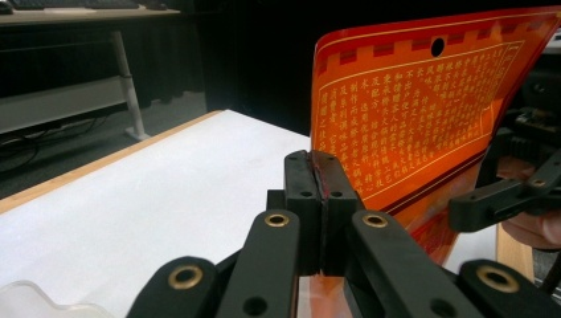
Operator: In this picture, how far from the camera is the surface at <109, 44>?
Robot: 150.1 centimeters
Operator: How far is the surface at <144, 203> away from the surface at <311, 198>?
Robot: 34.0 centimeters
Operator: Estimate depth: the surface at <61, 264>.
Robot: 28.5 centimeters
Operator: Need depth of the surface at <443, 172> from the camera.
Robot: 18.2 centimeters
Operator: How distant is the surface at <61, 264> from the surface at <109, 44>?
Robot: 156.6 centimeters
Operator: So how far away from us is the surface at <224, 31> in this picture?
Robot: 123.7 centimeters
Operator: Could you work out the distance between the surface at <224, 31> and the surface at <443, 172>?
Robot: 124.5 centimeters
